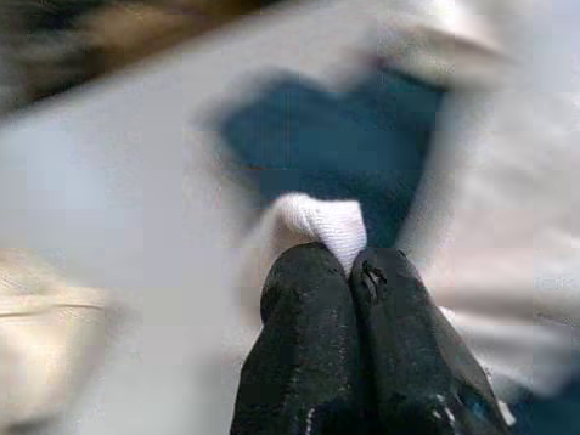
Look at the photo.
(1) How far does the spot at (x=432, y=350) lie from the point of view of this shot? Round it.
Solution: I'd estimate 6 cm.
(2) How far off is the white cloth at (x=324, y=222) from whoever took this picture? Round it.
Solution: It's about 10 cm away.
